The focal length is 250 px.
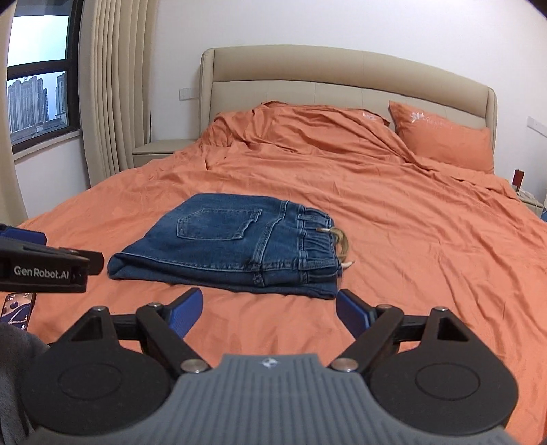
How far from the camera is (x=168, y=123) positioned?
171.6 centimetres

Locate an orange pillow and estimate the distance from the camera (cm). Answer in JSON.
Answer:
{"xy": [444, 137], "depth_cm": 105.4}

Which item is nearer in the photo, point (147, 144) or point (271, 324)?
point (271, 324)

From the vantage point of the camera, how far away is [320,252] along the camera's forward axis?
37.3 cm

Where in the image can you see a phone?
(17, 305)

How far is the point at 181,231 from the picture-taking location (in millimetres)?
408

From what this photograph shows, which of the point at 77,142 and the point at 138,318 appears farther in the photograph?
the point at 77,142

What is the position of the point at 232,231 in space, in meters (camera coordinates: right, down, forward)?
(-0.065, 0.001, 0.407)

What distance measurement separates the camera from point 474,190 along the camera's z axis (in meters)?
0.742

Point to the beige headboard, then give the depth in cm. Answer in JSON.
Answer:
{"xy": [342, 75], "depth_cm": 126.2}

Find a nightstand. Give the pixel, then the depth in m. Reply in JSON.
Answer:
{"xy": [161, 151], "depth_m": 1.444}

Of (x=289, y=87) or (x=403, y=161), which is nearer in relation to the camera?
(x=403, y=161)

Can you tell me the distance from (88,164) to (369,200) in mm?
1483

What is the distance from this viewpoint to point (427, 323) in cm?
7.4

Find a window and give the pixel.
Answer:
(38,96)

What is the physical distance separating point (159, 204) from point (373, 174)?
0.702m

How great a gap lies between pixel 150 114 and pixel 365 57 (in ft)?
5.125

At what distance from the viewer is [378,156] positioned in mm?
1013

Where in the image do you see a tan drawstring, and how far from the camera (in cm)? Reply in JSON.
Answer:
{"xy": [340, 240], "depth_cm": 42.6}

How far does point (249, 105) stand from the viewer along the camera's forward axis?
1.399m

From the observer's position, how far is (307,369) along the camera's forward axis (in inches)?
2.13

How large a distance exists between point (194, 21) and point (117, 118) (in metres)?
0.899

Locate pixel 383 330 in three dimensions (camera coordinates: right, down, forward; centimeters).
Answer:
(3.6, 3.3, 7.3)
